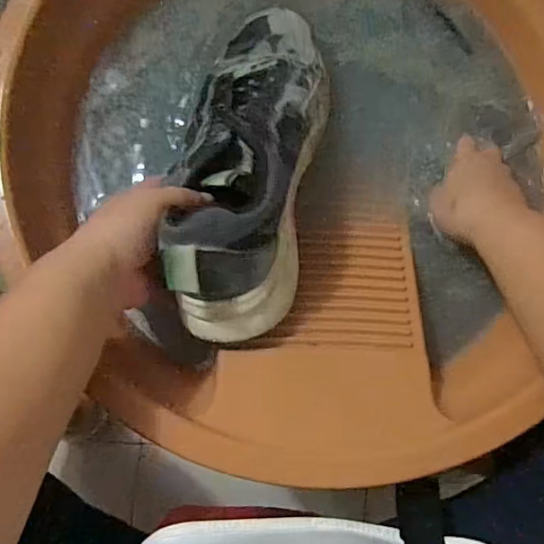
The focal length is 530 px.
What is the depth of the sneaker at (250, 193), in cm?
39.6
